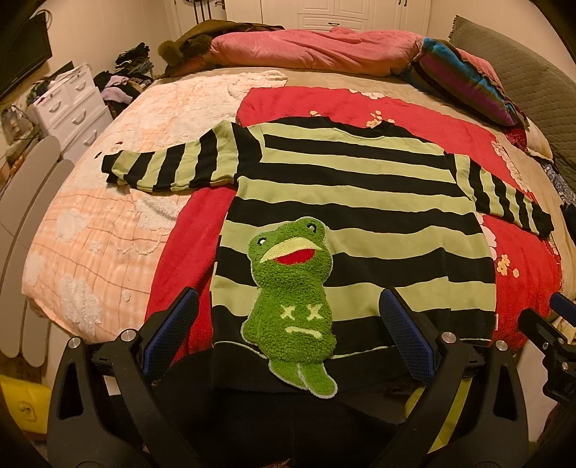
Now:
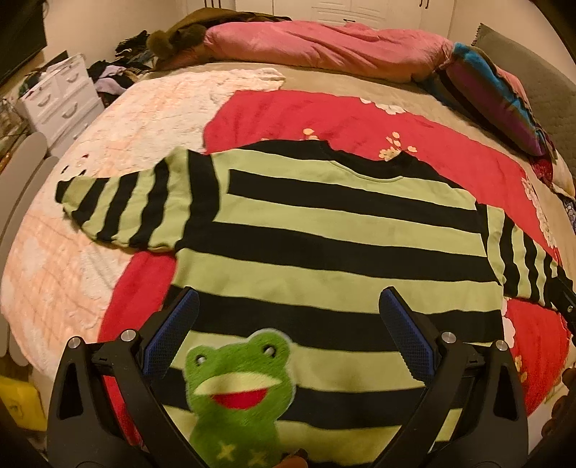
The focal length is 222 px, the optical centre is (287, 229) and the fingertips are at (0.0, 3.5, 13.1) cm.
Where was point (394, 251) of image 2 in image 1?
[383, 177]
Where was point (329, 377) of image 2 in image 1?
[354, 247]
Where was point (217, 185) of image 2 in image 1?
[258, 143]
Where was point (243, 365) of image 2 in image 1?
[295, 234]
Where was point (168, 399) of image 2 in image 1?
[235, 279]
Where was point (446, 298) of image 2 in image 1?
[425, 203]
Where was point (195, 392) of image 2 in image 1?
[260, 262]
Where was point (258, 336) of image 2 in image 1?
[302, 219]
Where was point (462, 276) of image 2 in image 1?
[436, 192]
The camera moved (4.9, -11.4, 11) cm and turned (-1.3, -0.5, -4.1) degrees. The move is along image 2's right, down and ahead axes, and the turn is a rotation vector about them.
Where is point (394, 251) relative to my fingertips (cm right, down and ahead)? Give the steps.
In image 1: (383, 177)
Lens distortion: too large to triangulate
Estimated depth ≈ 24.3 cm
Right of the camera ≈ 12.8 cm
Down from the camera ≈ 2.6 cm
From the fingertips = (right, down, depth) − fingertips = (12.8, 2.6, 24.3) − (0.0, 3.5, 13.1) = (12.8, -0.9, 11.2) cm
Would the fingertips close on that exact spot? no
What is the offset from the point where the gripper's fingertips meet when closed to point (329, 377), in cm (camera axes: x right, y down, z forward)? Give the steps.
In image 1: (354, 247)
Lens distortion: too large to triangulate
Estimated depth ≈ 17.2 cm
Right of the camera ≈ 3.9 cm
Down from the camera ≈ 13.9 cm
From the fingertips = (right, down, depth) − fingertips = (3.9, 13.9, 17.2) − (0.0, 3.5, 13.1) = (3.9, 10.4, 4.1) cm
Would the fingertips close on that exact spot? no
